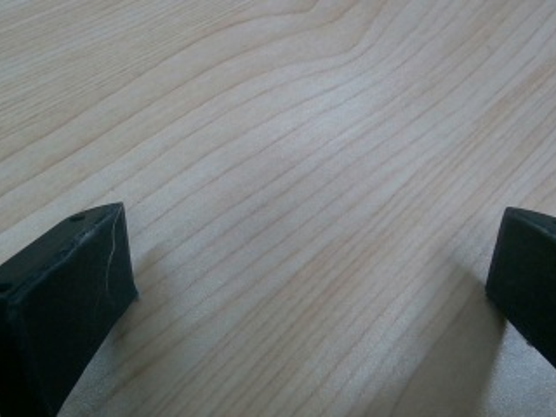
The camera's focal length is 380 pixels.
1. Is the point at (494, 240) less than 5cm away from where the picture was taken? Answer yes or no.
no
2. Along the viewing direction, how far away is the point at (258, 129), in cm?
11.9cm
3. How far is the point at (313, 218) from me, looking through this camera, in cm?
10.7cm
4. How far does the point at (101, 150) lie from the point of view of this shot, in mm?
116mm
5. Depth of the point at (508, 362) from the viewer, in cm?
9.3cm
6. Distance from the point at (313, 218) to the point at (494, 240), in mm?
51mm
